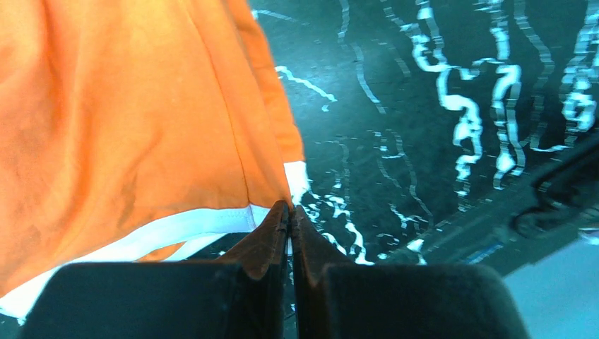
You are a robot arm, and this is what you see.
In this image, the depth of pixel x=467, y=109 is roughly 23 cm.
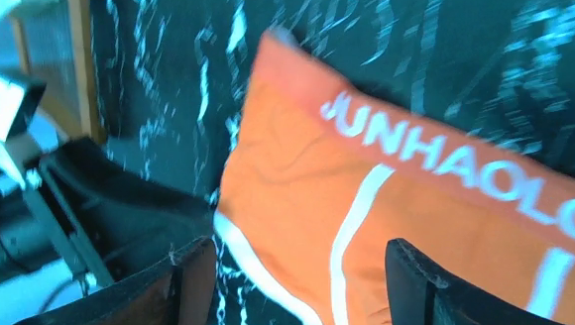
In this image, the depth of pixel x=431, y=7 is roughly 19 cm.
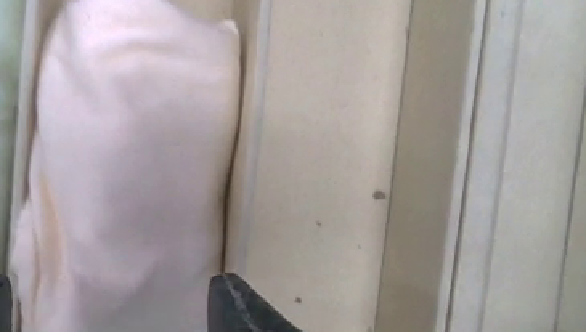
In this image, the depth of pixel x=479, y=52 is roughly 20 cm.
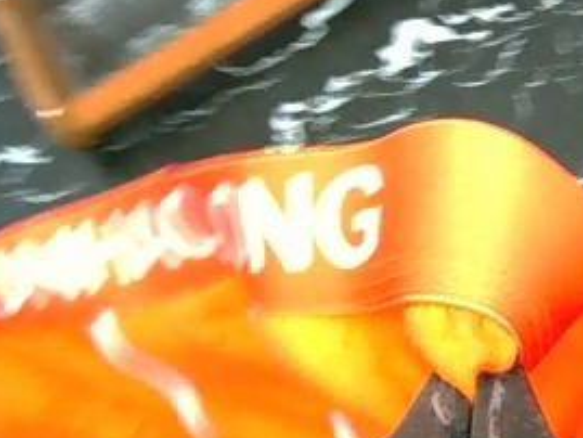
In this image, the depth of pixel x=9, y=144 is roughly 59 cm.
